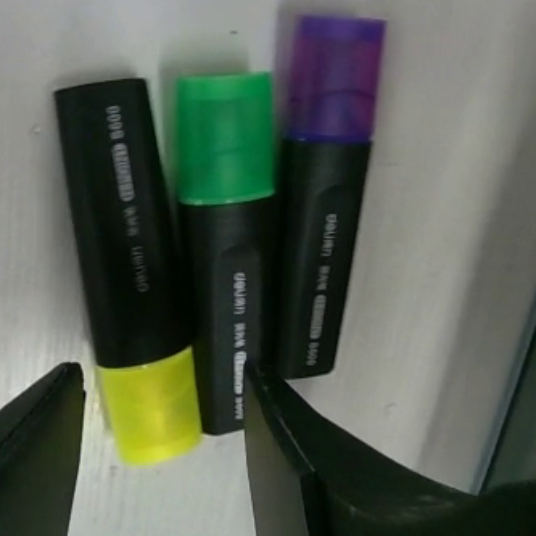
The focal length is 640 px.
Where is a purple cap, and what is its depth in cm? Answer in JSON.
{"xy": [337, 50], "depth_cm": 16.4}
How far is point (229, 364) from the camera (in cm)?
18.5
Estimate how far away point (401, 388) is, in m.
0.228
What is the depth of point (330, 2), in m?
0.175
